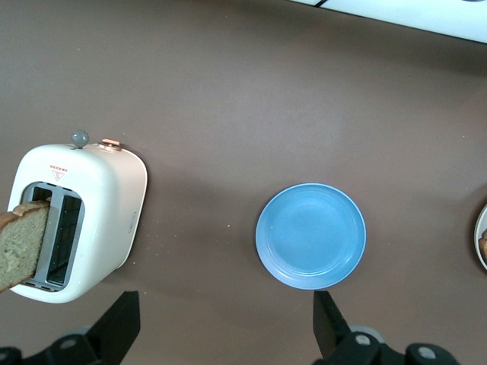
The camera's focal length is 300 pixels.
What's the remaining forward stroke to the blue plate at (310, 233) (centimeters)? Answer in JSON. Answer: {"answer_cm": 38.6}
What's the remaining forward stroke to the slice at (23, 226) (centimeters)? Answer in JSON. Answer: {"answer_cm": 20.2}
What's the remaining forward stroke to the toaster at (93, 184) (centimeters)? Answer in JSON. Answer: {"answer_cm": 23.2}
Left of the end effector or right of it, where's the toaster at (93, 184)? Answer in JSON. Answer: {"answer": "left"}
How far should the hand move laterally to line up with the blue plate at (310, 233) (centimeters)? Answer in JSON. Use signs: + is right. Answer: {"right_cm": 13.0}
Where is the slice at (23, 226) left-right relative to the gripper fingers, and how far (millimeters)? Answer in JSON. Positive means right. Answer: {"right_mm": -270}
